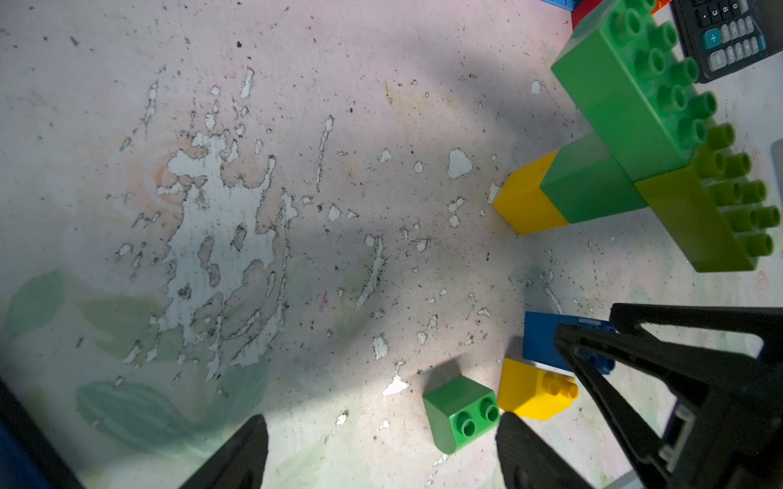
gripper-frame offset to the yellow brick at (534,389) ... Right: 9.1 cm; down: 4.9 cm; forward: 5.1 cm
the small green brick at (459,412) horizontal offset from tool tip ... Right: 4.1 cm
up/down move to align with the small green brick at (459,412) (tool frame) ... Down: 4.3 cm
